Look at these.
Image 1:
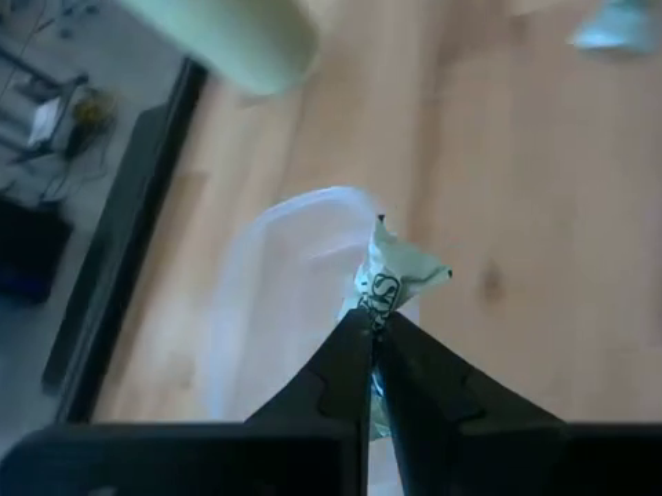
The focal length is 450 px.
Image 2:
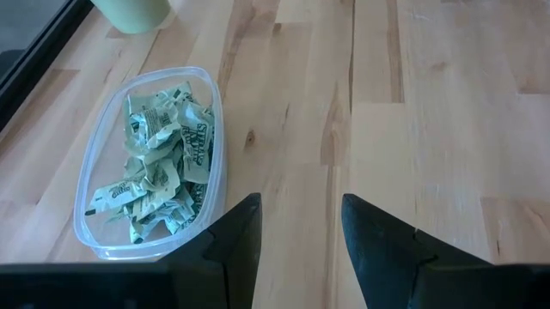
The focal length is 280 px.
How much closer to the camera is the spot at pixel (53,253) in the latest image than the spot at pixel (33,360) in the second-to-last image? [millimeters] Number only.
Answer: 1920
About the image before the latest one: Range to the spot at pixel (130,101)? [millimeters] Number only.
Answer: 2605
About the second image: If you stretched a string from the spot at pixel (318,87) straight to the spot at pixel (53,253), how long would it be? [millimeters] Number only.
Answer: 259
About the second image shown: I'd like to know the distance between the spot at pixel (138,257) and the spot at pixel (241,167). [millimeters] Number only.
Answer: 98
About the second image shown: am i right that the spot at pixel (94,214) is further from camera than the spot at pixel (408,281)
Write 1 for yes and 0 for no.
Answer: 1
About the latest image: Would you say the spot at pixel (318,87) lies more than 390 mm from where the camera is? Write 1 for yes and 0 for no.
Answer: 0
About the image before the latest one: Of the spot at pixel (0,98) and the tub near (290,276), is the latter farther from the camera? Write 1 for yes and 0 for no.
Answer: 0
